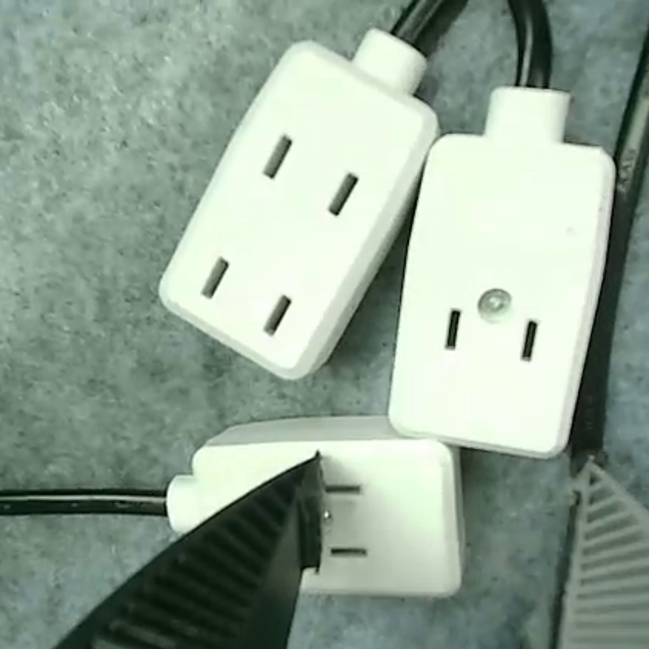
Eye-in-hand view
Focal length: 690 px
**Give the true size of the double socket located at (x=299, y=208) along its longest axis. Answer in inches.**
around 2in

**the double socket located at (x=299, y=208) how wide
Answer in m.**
around 0.03m

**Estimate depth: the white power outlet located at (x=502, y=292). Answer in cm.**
around 11cm

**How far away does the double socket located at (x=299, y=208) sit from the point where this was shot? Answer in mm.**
around 105mm

